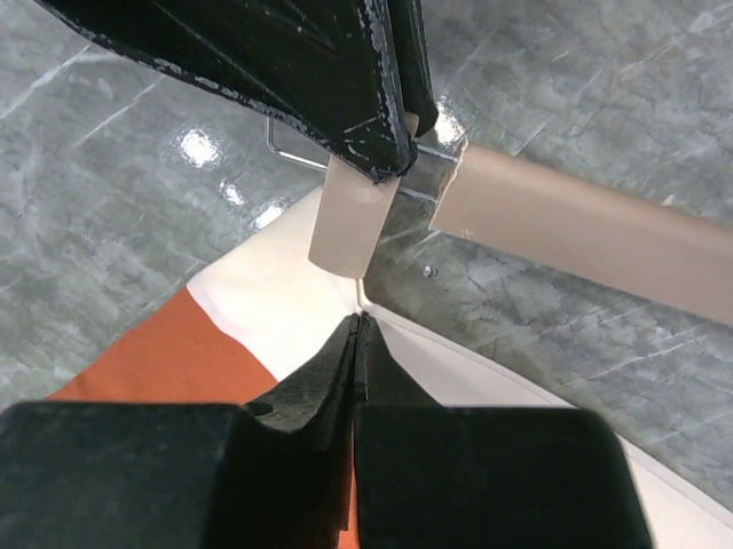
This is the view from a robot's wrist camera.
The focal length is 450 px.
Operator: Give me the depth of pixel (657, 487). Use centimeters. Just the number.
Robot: 18.0
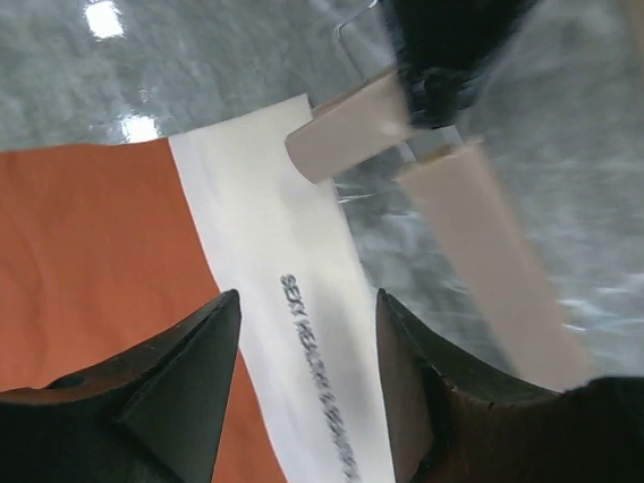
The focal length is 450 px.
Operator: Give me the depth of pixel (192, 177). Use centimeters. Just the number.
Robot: 22.8
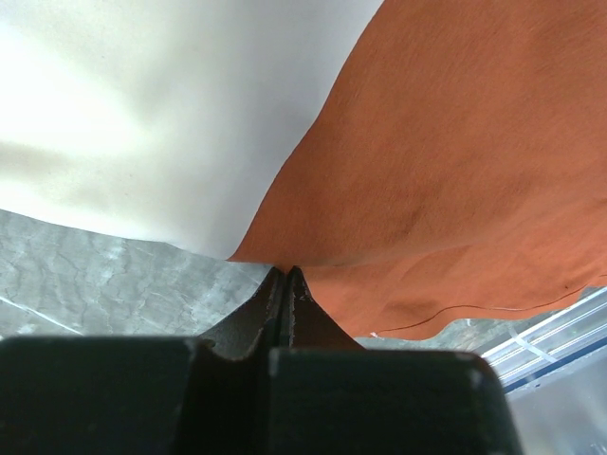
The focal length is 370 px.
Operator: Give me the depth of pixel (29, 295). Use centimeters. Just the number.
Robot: 13.8
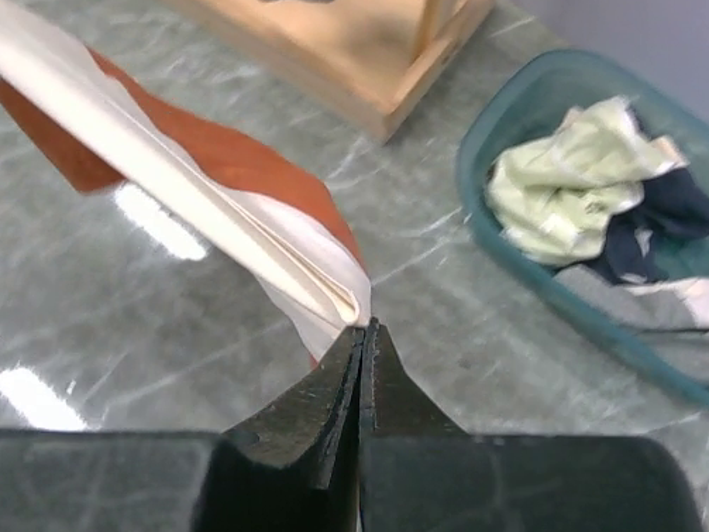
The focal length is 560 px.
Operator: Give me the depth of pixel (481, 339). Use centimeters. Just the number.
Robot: 50.2
